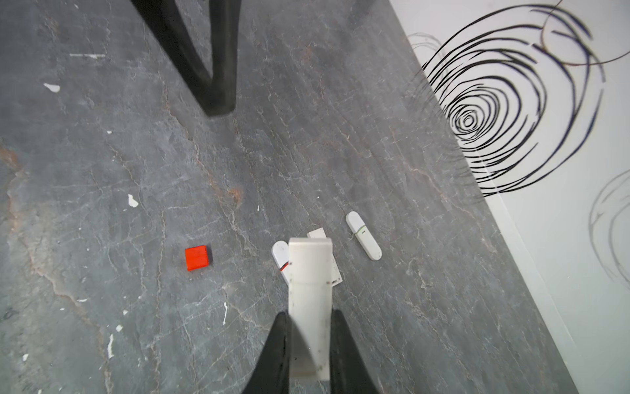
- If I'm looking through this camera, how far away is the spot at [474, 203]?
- The spot at [474, 203] sits about 38.3 centimeters away.
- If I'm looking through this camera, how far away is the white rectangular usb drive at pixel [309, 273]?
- The white rectangular usb drive at pixel [309, 273] sits about 8.9 centimeters away.
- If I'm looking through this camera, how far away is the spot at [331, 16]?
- The spot at [331, 16] sits about 40.7 centimeters away.
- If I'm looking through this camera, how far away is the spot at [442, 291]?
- The spot at [442, 291] sits about 28.6 centimeters away.
